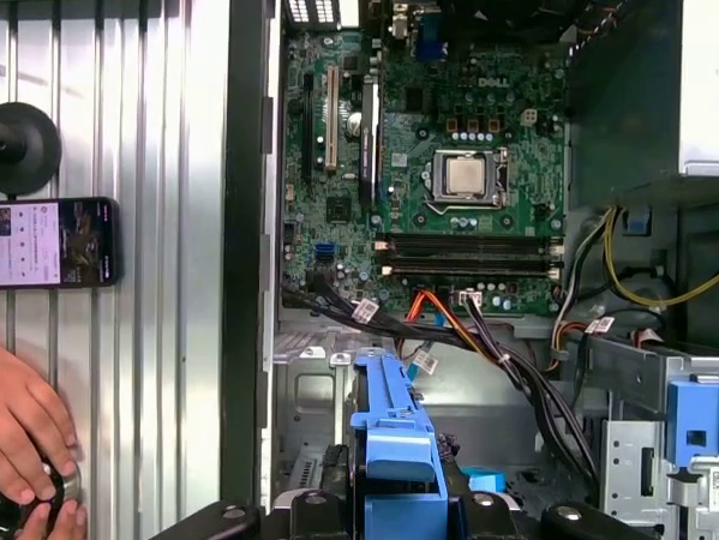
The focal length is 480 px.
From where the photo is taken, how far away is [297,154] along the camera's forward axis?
1.354 ft

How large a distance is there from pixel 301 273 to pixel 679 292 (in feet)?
1.091

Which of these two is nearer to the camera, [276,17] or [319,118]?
[276,17]

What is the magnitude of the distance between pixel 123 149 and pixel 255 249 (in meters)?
0.257

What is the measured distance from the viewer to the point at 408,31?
15.91 inches

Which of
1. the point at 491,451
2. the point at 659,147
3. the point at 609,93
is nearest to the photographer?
the point at 659,147

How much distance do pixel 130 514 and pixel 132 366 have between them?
138mm

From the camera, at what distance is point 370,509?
11.3 cm

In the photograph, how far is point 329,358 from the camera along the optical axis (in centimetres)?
27.5

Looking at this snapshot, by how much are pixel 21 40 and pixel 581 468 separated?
22.95 inches

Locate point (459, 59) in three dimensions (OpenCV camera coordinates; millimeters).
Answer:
(87, -183, 414)

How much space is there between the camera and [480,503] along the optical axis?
0.347ft

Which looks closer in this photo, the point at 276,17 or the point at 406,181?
the point at 276,17

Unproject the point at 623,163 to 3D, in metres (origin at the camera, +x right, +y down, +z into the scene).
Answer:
(0.186, -0.075, 0.333)

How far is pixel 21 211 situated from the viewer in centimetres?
42.2

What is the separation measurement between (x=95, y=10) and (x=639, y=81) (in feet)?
1.504

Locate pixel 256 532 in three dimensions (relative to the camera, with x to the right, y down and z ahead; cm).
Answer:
(-2.2, 5.6, 10.0)

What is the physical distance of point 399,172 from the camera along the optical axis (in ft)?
1.355

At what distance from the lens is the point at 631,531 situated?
9.7 cm

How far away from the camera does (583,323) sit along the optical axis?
38.1 cm

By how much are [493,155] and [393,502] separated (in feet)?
1.160

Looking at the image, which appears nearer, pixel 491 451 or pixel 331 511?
pixel 331 511

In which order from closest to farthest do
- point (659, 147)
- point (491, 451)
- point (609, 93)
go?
1. point (659, 147)
2. point (609, 93)
3. point (491, 451)
